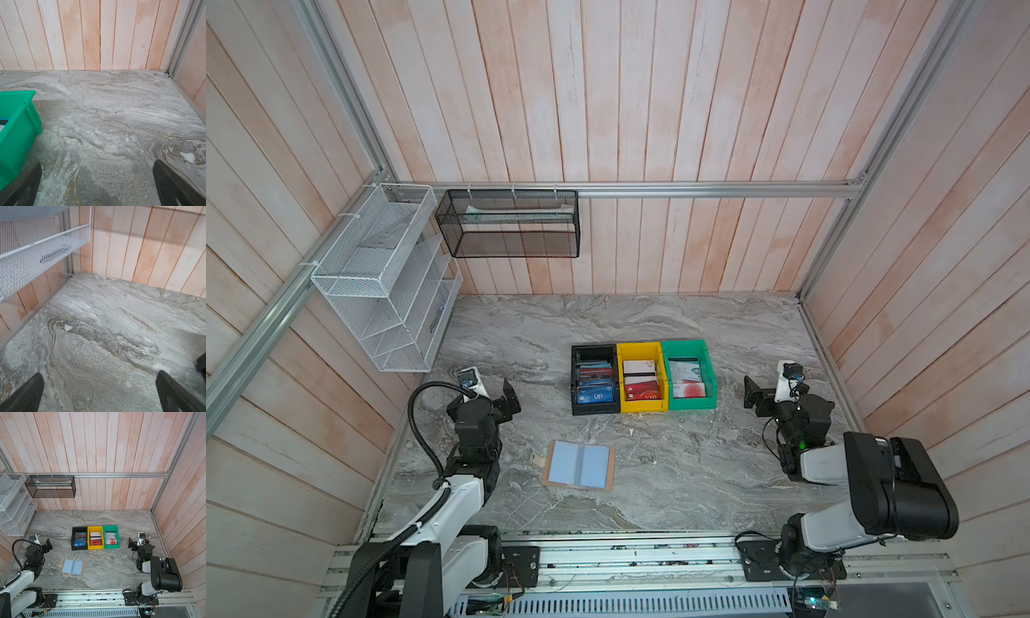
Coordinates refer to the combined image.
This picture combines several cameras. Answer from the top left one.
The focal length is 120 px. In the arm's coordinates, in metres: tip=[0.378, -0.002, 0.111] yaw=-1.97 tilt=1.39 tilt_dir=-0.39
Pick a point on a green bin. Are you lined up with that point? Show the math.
Green bin: pixel (10, 151)
Spot straight below the gripper: (101, 205)
Offset right in the image ≈ -0.124 m
Offset up in the image ≈ 0.042 m
Image right, in the arm's axes = (cos(yaw), sin(yaw)) = (cos(-1.97), sin(-1.97)) = (-0.389, -0.921)
Image up, in the arm's axes = (-sin(yaw), cos(yaw)) = (0.921, -0.389)
Move = offset right · image right + offset up · image up = -0.124 · (-0.389, -0.921) + 0.042 · (0.921, -0.389) = (0.087, 0.098) m
New position = tip + move = (0.378, -0.002) + (0.087, 0.098) = (0.465, 0.096) m
Length of the move = √(0.087² + 0.098²) = 0.131 m
Lined up (within 0.02 m)? 0.131 ≥ 0.02, so no
